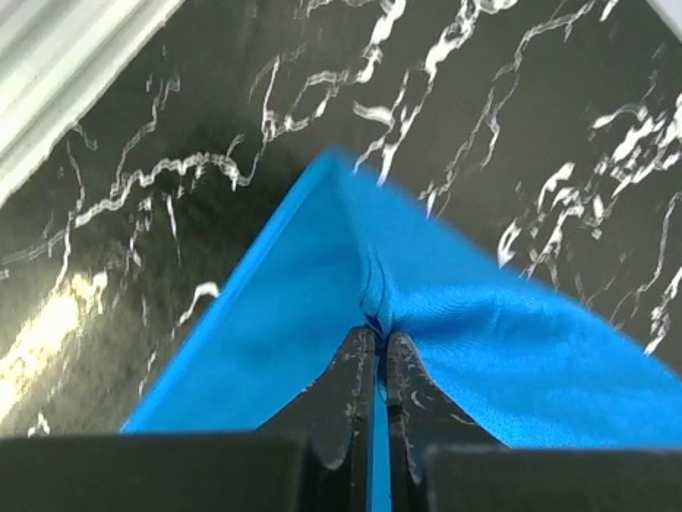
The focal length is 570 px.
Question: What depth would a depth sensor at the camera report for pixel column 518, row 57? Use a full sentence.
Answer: From where the picture was taken, pixel column 518, row 57 is about 13.1 inches away.

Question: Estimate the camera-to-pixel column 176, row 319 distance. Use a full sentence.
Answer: The distance between the lens and pixel column 176, row 319 is 11.2 inches.

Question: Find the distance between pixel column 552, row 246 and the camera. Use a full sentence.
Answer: Pixel column 552, row 246 is at a depth of 13.3 inches.

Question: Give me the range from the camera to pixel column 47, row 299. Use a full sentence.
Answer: The depth of pixel column 47, row 299 is 10.6 inches.

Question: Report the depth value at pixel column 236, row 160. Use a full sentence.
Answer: The z-distance from the camera to pixel column 236, row 160 is 11.5 inches.

